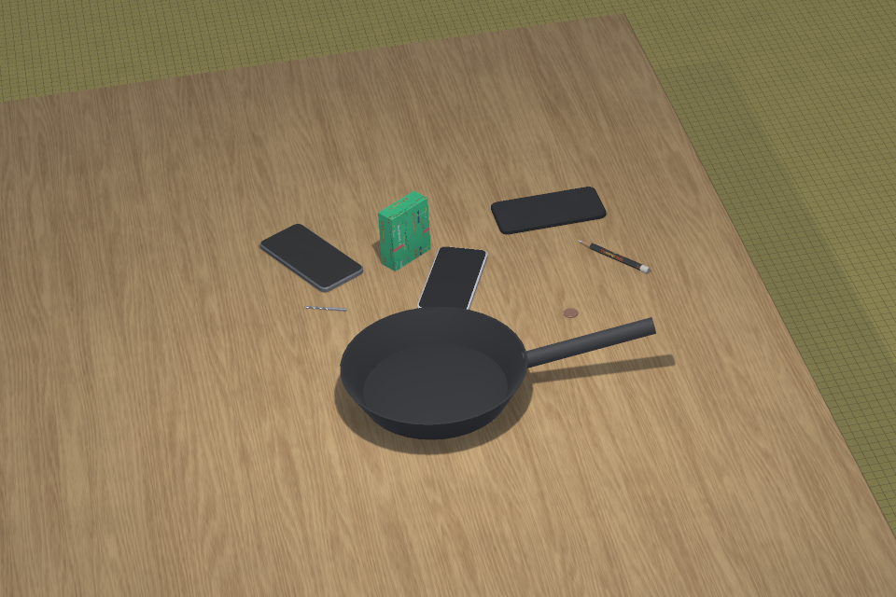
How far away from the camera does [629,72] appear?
3653 millimetres

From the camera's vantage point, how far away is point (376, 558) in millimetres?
2819

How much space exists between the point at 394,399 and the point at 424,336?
0.404 ft

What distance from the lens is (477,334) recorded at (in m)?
3.117

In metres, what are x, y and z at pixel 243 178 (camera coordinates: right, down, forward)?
(-0.298, -0.175, 3.470)

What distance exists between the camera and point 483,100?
3.609m

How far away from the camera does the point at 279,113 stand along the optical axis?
3.606 meters

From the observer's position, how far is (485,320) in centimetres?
310.9

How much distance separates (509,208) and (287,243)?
318 mm

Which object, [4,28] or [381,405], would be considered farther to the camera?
[4,28]

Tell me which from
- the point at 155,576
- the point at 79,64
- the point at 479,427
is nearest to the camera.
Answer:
the point at 155,576

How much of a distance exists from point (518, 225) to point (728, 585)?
29.73 inches

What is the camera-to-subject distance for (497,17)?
521.3 centimetres

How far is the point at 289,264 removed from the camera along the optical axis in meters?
3.282

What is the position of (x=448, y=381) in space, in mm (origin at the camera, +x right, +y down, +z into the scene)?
(1, 108, 3069)

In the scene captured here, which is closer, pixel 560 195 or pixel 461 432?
pixel 461 432

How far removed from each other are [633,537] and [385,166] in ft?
2.837

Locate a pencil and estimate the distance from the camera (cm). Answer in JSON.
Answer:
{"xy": [617, 256], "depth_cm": 326.2}
